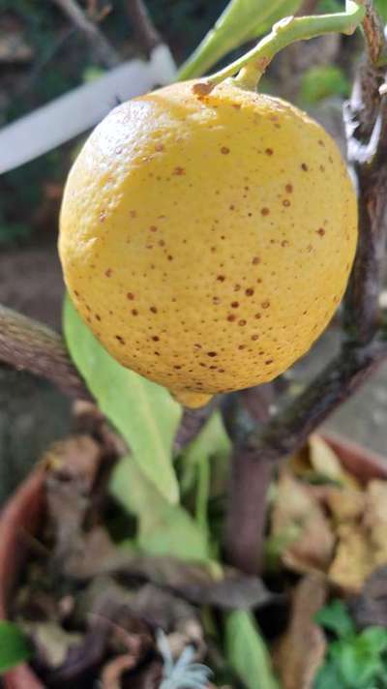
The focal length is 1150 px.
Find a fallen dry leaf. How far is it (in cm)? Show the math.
Position in the image: (301, 526)
Endpoints: (283, 471), (313, 569)
Apparent size = √((313 − 283)² + (569 − 471)²) = 102 px
Actual size ≈ 4.2 cm
Depth = focal length × actual size ÷ apparent size = 1150 × 4.2 ÷ 102 = 47.4 cm
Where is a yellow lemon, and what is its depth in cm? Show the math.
Position in the image: (208, 237)
Endpoints: (193, 405), (223, 83)
Apparent size = √((223 − 193)² + (405 − 83)²) = 323 px
Actual size ≈ 7.4 cm
Depth = focal length × actual size ÷ apparent size = 1150 × 7.4 ÷ 323 = 26.3 cm
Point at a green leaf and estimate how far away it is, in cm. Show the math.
Position in the image: (128, 404)
Endpoints: (64, 307), (178, 494)
Apparent size = √((178 − 64)² + (494 − 307)²) = 219 px
Actual size ≈ 7.0 cm
Depth = focal length × actual size ÷ apparent size = 1150 × 7.0 ÷ 219 = 36.8 cm
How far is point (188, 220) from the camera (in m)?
0.25
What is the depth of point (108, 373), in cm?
35.8
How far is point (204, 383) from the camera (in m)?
0.28
